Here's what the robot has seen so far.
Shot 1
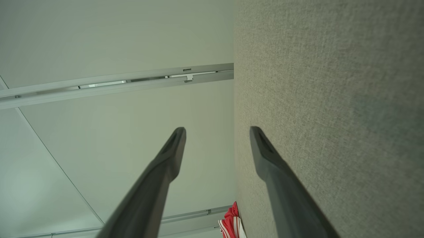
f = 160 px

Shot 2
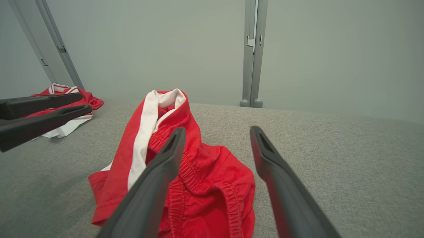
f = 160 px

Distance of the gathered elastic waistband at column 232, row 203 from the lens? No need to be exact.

From the lens, the gathered elastic waistband at column 232, row 203 is about 150 millimeters away.

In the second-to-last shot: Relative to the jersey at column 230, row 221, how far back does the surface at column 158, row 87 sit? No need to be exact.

The surface at column 158, row 87 sits deeper in the scene than the jersey at column 230, row 221, by 141 millimeters.

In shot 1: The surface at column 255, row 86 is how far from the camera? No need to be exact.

The surface at column 255, row 86 sits 243 millimeters from the camera.

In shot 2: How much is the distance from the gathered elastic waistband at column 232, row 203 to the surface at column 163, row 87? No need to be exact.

The distance from the gathered elastic waistband at column 232, row 203 to the surface at column 163, row 87 is 722 millimeters.

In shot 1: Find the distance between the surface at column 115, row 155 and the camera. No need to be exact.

Along the camera's viewing axis, the surface at column 115, row 155 is 726 millimeters out.

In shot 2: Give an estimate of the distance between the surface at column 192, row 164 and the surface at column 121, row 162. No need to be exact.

The vector from the surface at column 192, row 164 to the surface at column 121, row 162 has a length of 76 millimeters.

